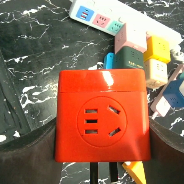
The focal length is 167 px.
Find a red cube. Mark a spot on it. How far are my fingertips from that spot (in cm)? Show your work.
Where the fingertips would meet: pixel (103, 115), depth ≈ 14.9 cm
Red cube: pixel (101, 92), depth ≈ 10.8 cm
Forward = object depth - fingertip depth = 10.8 - 14.9 = -4.1 cm
Right of the fingertips ≈ 0.0 cm
Down from the fingertips ≈ -2.0 cm
Straight-line distance = sqrt(forward^2 + right^2 + down^2) = sqrt((-4.1)^2 + 0.0^2 + (-2.0)^2) = 4.6 cm
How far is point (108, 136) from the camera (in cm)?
10.2
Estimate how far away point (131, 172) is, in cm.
40.7
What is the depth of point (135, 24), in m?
0.408
